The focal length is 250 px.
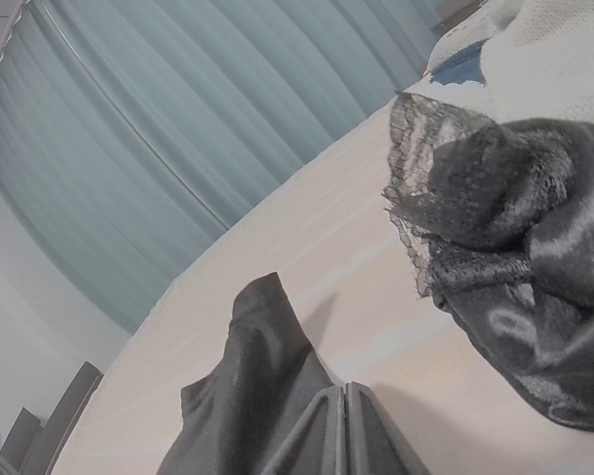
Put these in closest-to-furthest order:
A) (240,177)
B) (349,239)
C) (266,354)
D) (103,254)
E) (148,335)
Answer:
(266,354) → (349,239) → (148,335) → (240,177) → (103,254)

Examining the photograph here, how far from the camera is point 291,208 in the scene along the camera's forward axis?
0.494 m

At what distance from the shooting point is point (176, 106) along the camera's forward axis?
1.268m

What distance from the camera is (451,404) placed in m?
0.061

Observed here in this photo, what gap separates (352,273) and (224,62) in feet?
4.590

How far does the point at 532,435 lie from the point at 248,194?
147.6cm

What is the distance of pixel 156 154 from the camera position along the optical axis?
1.400m

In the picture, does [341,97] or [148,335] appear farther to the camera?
[341,97]

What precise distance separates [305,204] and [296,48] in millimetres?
1089

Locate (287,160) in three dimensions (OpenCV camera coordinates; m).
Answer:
(-0.054, -0.407, 1.339)

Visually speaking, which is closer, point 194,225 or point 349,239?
point 349,239

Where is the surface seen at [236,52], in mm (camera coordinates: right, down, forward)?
(-325, -915, 1122)

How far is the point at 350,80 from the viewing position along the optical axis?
44.68 inches

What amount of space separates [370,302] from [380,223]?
80 mm

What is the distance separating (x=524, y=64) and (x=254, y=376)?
0.535 ft

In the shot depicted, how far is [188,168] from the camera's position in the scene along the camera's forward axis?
142.0 centimetres

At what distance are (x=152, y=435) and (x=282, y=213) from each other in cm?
42.0

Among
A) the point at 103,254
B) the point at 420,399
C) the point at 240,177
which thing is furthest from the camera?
the point at 103,254

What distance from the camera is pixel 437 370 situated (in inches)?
2.90

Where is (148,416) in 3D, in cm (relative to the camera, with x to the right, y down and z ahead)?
(-18.1, 20.0, 23.7)

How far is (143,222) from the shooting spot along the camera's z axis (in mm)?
1606

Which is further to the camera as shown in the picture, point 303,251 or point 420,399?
point 303,251

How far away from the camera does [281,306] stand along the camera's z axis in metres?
0.129
